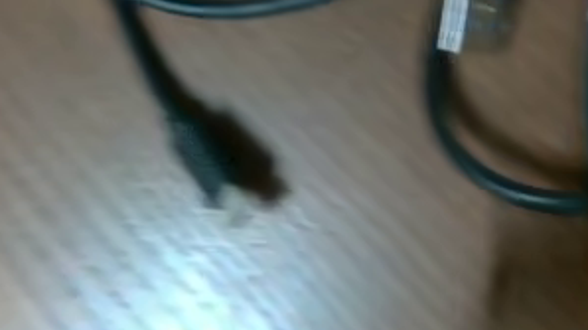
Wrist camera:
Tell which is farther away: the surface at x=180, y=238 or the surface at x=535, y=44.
surface at x=180, y=238
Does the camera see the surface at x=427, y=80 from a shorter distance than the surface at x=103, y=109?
yep
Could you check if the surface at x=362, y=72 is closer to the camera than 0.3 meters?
yep
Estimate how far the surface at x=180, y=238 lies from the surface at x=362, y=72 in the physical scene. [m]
0.061
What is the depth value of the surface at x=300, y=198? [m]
0.153
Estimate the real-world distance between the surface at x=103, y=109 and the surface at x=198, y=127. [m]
0.028
